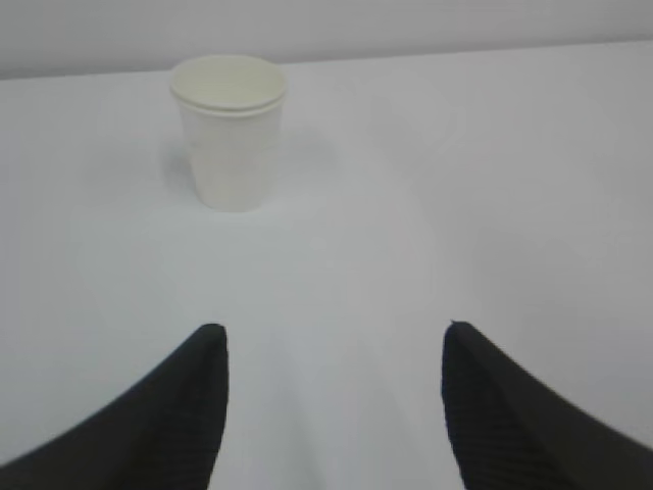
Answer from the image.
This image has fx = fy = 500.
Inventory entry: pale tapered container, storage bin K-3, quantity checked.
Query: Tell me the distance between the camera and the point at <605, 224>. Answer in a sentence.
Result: I'd estimate 348 mm.
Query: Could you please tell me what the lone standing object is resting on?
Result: A plain white surface
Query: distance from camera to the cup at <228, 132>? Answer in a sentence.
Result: Its depth is about 292 mm.
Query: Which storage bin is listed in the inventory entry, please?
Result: Bin K-3
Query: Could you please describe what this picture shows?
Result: A pale, cup-like object with a wider top stands on a plain white surface, with two dark gripper fingers in the foreground.
